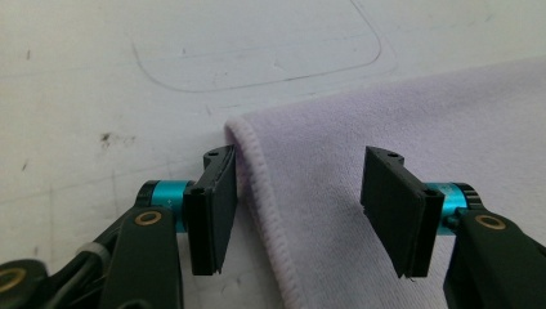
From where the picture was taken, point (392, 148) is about 12.4 cm away.
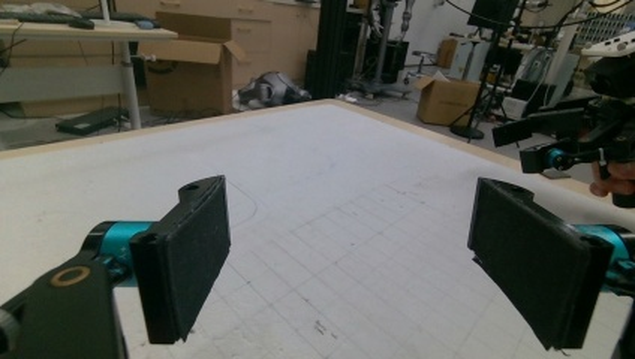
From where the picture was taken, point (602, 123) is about 27.9 cm away.
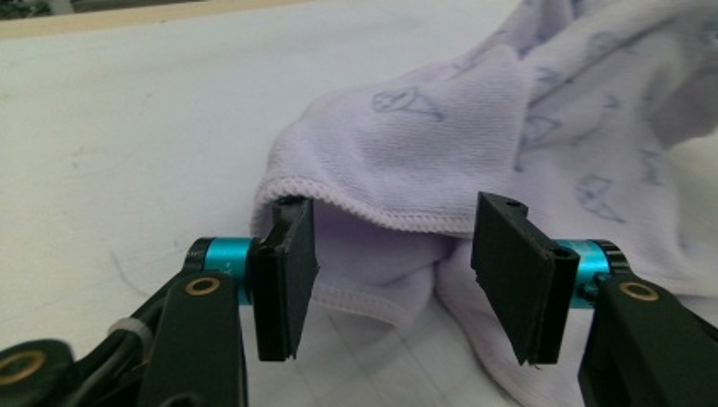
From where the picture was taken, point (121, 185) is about 17.2 cm away.
